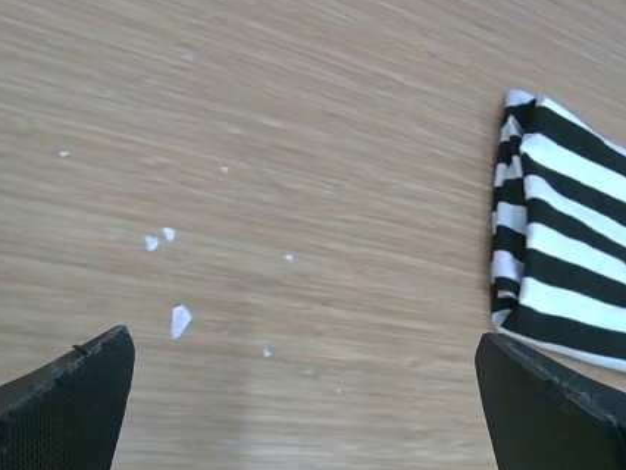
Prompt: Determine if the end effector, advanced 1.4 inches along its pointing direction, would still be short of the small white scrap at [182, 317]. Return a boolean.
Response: true

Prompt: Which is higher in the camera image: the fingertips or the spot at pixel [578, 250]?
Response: the spot at pixel [578, 250]

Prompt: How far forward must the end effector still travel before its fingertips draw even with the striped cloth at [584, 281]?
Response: about 6.4 inches

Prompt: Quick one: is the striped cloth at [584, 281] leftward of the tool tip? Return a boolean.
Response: false

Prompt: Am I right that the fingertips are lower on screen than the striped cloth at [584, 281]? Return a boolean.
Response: true

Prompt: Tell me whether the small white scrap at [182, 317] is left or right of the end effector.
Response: left

